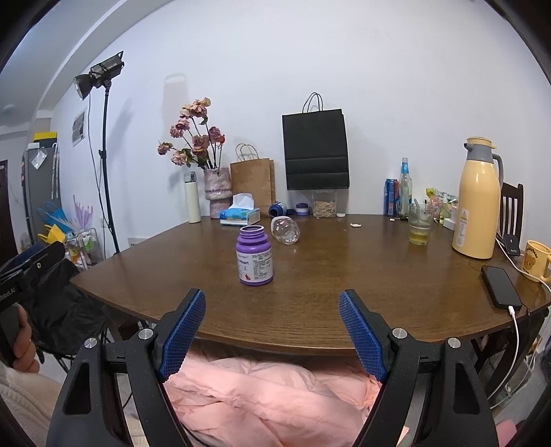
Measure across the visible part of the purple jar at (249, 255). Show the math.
True size ≈ 6.1 cm
Edge pixels: (237, 257), (271, 253)
Size in pixels = √((271 − 237)² + (257 − 253)²) = 34 px
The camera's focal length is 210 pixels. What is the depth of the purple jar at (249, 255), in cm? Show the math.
Distance = focal length × true size ÷ size in pixels = 210 × 6.1 ÷ 34 = 37.7 cm
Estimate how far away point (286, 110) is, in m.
0.86
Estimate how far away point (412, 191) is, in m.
0.79
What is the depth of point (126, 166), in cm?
118.5
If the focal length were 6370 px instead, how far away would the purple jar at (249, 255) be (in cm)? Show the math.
Distance = focal length × true size ÷ size in pixels = 6370 × 6.1 ÷ 34 = 1142.9 cm
